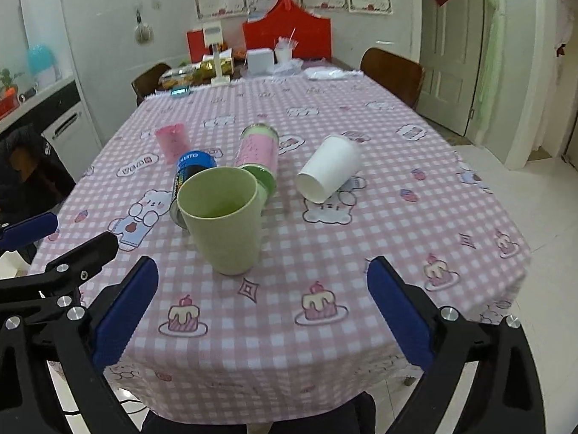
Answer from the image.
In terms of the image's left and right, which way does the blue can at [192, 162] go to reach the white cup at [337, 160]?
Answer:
Right.
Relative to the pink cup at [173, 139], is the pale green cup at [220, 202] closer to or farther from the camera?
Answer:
Closer.
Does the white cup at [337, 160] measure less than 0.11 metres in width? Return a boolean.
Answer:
True
